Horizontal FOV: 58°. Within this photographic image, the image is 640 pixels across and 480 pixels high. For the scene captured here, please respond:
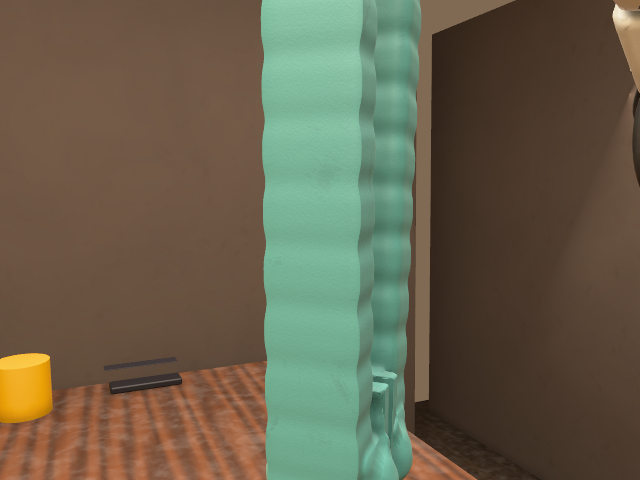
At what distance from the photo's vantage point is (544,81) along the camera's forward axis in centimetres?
247.6

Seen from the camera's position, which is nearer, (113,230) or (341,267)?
(341,267)

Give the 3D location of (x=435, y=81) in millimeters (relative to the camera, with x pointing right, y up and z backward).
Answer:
(636, 872, -3187)

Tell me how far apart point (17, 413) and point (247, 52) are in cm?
147.3

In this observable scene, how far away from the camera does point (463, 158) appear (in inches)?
118.02

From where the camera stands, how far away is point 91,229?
2039mm

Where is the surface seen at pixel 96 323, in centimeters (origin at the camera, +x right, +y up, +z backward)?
(-79.9, -29.9, -207.2)

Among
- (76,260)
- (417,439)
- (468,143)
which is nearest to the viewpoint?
(417,439)

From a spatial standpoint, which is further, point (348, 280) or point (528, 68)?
point (528, 68)

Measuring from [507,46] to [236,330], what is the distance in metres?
1.769

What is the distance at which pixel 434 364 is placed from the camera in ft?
10.913

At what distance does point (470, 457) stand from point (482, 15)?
7.059ft

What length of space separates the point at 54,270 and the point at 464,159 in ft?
6.576

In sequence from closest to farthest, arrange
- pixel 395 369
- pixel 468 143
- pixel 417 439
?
1. pixel 395 369
2. pixel 417 439
3. pixel 468 143

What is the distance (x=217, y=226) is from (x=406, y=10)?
203.7 cm

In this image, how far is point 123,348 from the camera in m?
2.117

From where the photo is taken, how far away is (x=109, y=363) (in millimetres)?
2101

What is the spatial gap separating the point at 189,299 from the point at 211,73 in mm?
853

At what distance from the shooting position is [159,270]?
2146 millimetres

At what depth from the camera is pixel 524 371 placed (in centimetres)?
266.8

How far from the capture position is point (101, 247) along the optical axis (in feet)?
6.749

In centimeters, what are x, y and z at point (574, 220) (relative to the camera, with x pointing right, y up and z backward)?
(104.0, 8.0, -236.6)

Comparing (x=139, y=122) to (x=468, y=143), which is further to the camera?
(x=468, y=143)
